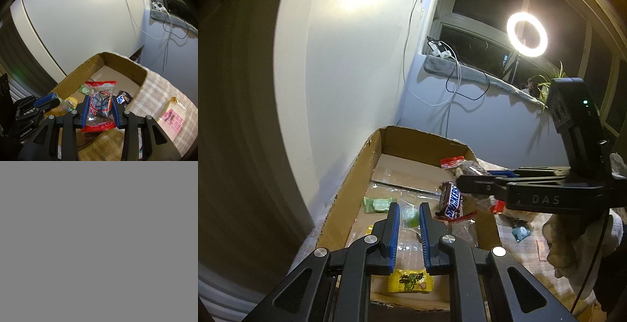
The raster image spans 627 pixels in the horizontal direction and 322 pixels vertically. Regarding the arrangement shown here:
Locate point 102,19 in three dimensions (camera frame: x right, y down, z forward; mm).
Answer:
(13, -214, 218)

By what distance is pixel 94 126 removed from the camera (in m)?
0.089

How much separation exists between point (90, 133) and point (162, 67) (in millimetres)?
706

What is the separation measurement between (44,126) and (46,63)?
0.611ft

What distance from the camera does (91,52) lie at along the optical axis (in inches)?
10.75

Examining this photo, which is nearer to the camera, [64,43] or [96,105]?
[96,105]

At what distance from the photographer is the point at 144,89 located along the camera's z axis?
0.191m

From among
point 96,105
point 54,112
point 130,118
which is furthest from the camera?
point 54,112

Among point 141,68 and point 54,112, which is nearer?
point 141,68

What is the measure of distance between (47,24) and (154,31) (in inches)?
24.43

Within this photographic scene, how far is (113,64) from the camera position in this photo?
9.81 inches

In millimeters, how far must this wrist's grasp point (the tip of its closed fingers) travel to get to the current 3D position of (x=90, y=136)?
109

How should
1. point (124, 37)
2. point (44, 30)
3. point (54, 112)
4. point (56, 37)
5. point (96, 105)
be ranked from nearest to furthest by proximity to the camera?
point (96, 105) < point (44, 30) < point (56, 37) < point (54, 112) < point (124, 37)

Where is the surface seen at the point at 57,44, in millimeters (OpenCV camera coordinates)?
(-120, -96, 180)

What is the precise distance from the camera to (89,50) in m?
0.264

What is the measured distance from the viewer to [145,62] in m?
0.648

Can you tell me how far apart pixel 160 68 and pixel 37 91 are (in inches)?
36.33

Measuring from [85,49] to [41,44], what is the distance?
15.2 centimetres

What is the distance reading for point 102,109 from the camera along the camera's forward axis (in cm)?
9.6

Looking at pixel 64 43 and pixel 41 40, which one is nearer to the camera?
pixel 41 40

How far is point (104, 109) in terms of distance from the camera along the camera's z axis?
0.096 metres

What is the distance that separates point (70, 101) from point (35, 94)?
297 mm

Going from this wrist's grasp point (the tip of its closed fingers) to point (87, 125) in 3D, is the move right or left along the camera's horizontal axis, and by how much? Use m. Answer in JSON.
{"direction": "left", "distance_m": 0.018}

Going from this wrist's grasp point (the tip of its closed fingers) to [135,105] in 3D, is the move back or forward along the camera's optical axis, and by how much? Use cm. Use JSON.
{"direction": "forward", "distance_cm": 4.4}

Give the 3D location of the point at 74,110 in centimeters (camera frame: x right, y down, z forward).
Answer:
(-2.8, 3.6, 7.8)

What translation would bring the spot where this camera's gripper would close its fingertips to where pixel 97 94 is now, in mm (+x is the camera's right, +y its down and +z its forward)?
(-4, -14, -23)

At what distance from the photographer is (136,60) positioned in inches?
23.25
